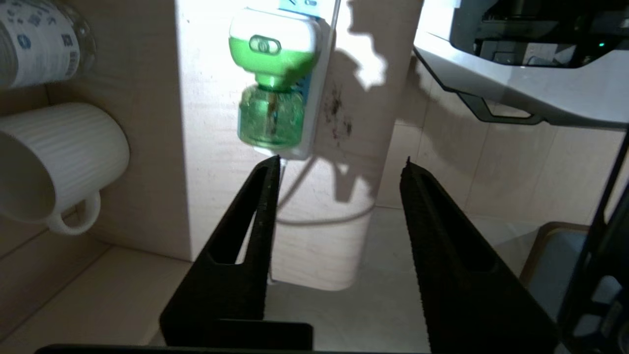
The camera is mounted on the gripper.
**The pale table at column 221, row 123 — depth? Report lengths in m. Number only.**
0.315

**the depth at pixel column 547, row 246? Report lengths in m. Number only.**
1.102

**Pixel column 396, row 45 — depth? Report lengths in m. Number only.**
0.262

